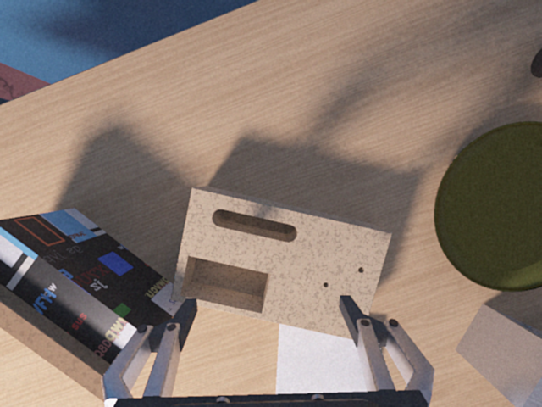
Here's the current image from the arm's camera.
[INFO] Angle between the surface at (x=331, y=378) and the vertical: 90 deg
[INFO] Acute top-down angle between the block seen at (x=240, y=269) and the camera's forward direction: 81 deg
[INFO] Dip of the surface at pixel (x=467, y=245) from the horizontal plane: 0 deg
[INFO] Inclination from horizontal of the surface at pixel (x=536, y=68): 90 deg
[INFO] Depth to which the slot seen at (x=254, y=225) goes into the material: 3 cm
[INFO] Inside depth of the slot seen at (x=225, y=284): 3 cm
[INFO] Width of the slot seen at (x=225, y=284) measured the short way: 3 cm
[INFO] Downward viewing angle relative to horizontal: 84 deg
